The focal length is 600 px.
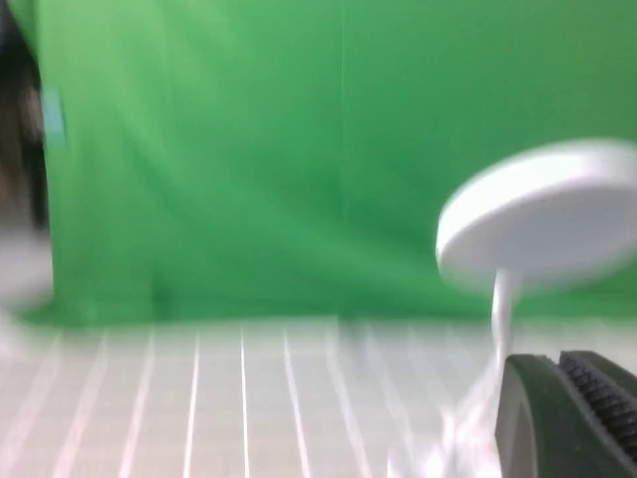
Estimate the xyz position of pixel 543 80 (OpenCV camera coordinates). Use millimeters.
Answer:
(245, -172, 655)

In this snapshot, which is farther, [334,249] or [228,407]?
[334,249]

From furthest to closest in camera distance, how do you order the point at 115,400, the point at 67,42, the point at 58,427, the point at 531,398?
the point at 67,42
the point at 115,400
the point at 58,427
the point at 531,398

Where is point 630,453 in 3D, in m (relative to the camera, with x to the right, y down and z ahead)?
(0.046, 0.032, 0.088)

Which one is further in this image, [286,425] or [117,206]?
[117,206]

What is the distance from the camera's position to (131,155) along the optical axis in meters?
0.646

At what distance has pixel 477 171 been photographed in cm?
67.8

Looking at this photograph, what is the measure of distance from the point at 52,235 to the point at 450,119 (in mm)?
455

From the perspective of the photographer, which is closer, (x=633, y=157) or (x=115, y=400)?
(x=115, y=400)

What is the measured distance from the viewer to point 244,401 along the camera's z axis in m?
0.565

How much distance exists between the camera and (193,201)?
662 millimetres

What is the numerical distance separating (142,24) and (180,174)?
0.156 meters

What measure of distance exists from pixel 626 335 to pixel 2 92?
112.8 cm

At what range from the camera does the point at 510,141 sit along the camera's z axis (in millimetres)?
670

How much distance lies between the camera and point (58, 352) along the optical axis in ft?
2.064

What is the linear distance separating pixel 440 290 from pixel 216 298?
0.263m

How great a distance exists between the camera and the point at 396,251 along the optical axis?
2.278 feet

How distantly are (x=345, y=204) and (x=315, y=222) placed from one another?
1.56 inches

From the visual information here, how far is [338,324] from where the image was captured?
0.709m

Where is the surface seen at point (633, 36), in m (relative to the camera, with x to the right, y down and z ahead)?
(0.340, -0.219, 0.650)

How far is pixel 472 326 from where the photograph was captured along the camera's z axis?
714 millimetres

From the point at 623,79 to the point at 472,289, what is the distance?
283 mm

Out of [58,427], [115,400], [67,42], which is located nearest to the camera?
[58,427]
